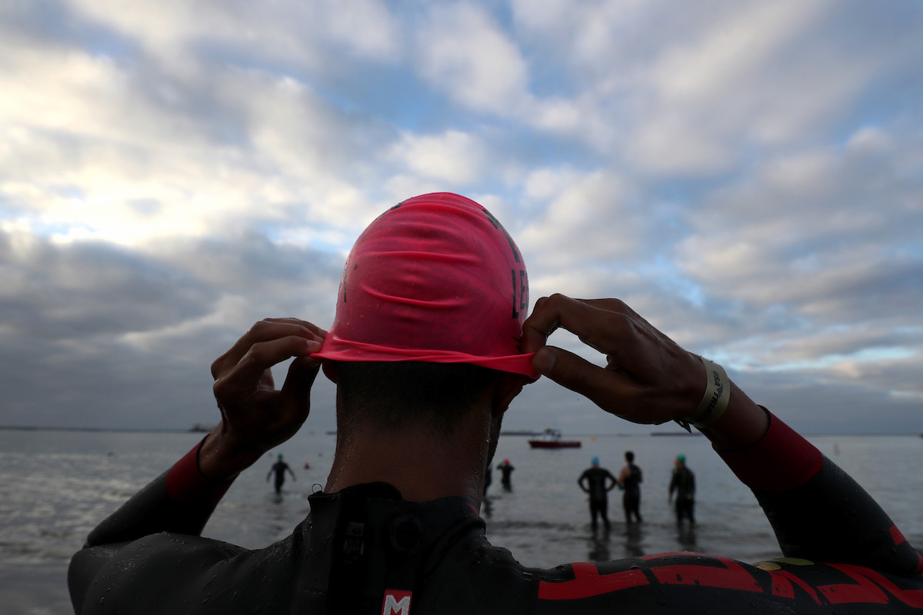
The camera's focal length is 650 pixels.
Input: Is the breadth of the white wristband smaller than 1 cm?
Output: Nope.
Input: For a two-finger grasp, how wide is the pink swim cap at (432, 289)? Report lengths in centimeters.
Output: Approx. 16.5 cm.
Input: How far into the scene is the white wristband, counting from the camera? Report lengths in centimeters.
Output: Approx. 52.7 cm.
